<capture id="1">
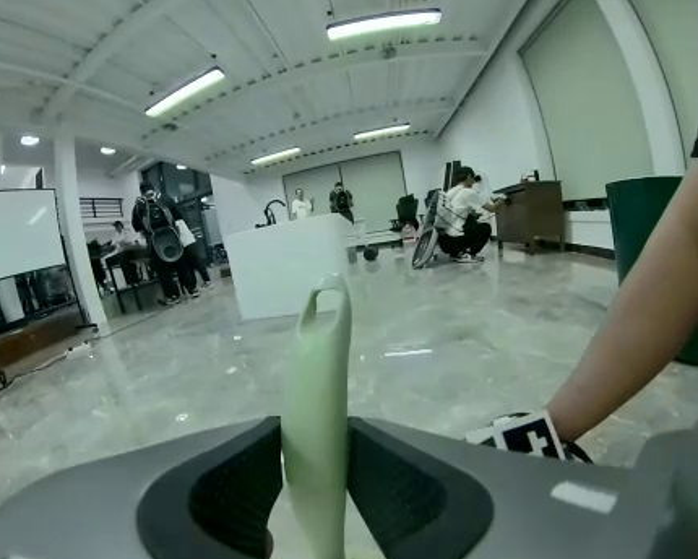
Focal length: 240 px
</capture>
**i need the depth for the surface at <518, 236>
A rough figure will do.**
8 feet

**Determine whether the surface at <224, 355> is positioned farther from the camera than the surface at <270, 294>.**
no

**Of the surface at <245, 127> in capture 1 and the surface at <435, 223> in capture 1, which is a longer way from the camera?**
the surface at <245, 127> in capture 1

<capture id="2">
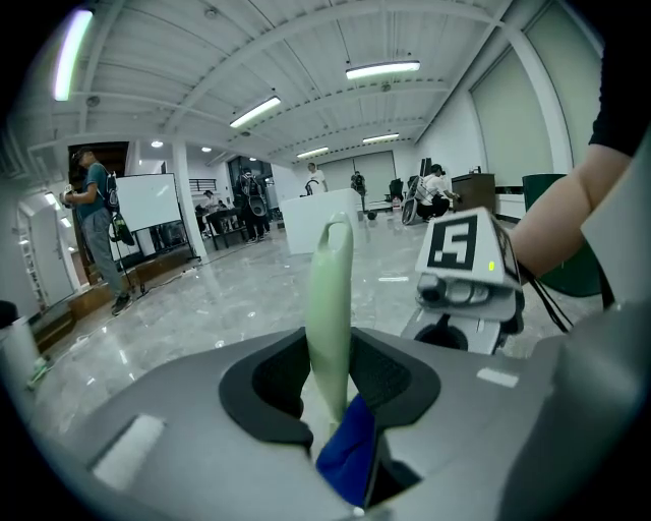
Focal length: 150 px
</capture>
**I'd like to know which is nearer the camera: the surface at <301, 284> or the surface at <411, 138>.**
the surface at <301, 284>

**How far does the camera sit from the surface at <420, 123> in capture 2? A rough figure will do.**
11 feet

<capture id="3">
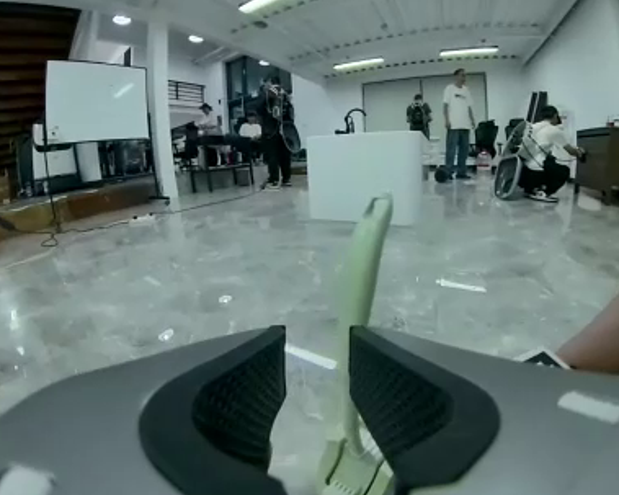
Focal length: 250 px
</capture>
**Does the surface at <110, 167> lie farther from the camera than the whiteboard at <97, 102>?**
yes

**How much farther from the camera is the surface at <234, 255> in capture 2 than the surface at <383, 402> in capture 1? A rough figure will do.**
5 feet

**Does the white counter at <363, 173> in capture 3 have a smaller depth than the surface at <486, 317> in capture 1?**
no

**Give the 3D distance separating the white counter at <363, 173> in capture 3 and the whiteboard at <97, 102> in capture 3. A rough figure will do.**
9 feet

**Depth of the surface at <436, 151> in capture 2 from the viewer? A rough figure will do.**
11 feet

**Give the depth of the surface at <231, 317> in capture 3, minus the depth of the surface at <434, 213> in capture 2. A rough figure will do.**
-4 feet

